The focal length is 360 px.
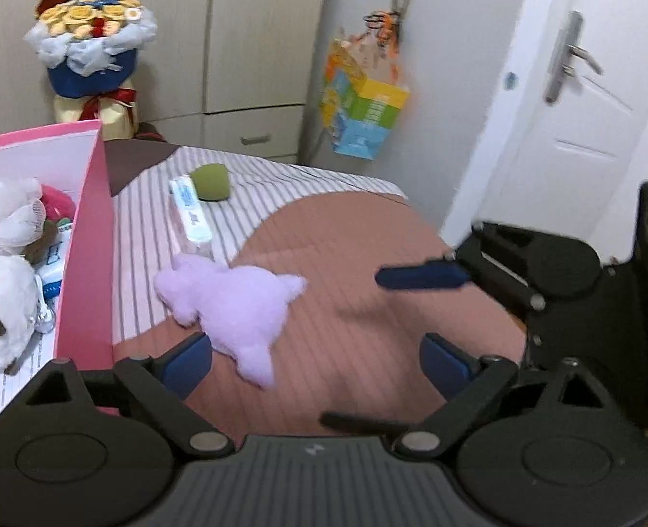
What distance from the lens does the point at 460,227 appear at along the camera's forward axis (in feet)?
2.540

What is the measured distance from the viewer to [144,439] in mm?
56

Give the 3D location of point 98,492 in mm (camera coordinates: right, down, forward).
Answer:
(-36, 38, 41)

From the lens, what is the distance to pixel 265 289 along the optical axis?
0.264 metres

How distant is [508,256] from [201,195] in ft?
1.012

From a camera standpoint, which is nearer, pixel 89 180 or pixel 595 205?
pixel 89 180

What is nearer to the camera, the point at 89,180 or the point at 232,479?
the point at 232,479

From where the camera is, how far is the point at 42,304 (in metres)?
0.210

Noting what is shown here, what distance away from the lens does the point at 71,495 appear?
0.127 feet

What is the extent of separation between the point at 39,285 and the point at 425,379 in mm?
311

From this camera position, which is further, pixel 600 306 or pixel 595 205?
pixel 595 205

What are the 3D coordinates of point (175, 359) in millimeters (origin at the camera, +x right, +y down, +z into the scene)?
(-49, 32, 110)

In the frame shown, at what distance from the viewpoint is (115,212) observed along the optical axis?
0.338 meters

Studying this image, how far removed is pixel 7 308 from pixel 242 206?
0.880 feet

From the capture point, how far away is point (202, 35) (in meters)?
0.777

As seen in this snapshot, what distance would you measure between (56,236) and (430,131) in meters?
0.695

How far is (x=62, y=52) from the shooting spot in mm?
413

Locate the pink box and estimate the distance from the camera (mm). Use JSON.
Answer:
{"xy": [88, 264], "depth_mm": 188}

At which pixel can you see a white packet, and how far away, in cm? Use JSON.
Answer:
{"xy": [192, 218], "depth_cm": 29.0}
